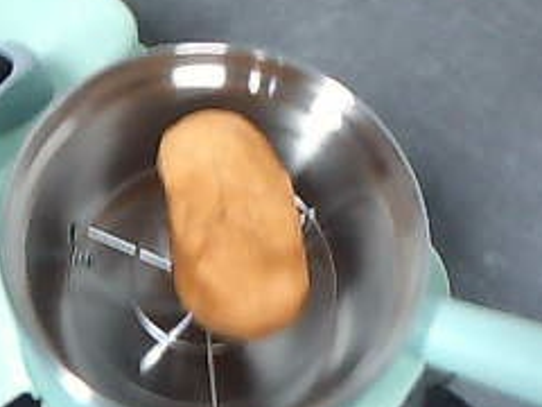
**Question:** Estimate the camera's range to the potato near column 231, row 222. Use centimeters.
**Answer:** 36.9 cm

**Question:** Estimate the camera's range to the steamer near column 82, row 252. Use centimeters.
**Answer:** 40.6 cm

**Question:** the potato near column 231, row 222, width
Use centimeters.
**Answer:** 4.8 cm

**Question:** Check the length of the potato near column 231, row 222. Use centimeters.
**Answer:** 8.9 cm

